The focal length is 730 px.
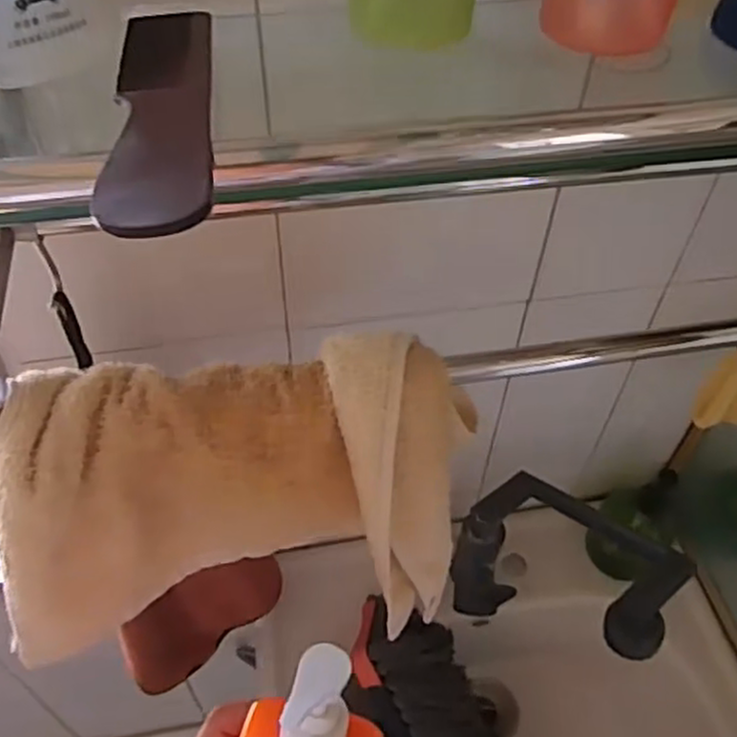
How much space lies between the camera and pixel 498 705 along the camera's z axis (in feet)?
2.88

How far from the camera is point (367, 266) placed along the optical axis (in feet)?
1.91

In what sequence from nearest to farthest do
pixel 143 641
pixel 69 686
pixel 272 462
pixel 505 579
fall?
pixel 272 462 < pixel 143 641 < pixel 505 579 < pixel 69 686

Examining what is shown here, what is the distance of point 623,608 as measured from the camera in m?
0.60

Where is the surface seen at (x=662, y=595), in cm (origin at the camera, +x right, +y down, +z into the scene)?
(24.2, 18.8, 59.4)

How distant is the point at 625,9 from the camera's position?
13.63 inches

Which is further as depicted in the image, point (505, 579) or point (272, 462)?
point (505, 579)

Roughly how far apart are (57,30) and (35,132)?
0.12m

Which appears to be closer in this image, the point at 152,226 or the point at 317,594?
the point at 152,226

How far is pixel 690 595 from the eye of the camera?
79.6cm

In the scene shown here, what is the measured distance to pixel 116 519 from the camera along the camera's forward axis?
38.0 cm

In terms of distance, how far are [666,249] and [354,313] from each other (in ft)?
0.85

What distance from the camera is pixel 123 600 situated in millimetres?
433

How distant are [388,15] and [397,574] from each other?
0.29 metres

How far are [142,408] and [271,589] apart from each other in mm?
425

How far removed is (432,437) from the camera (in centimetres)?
38.5

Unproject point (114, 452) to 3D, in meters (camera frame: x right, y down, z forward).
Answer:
(-0.119, 0.040, 0.348)

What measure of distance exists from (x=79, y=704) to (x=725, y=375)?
3.486 ft

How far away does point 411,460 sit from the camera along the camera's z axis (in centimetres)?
38.8

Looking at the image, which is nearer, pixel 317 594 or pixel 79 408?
pixel 79 408

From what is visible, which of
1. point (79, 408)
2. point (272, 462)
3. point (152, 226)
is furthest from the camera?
point (272, 462)

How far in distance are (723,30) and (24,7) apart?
1.061ft

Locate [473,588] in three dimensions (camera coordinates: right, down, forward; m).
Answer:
(0.111, 0.232, 0.763)
